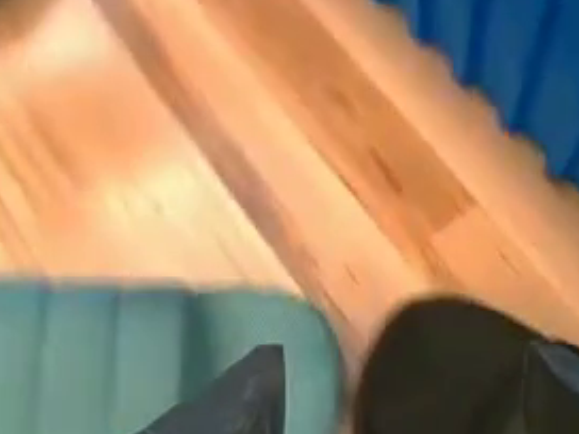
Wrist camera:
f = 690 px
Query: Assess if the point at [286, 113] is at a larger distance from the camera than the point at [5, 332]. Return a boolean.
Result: true
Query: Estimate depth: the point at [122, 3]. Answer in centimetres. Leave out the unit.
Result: 38.8
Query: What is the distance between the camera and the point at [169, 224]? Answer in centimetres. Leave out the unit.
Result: 33.3
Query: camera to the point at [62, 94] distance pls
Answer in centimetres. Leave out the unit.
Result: 36.9
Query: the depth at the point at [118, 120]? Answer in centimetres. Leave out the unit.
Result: 35.9
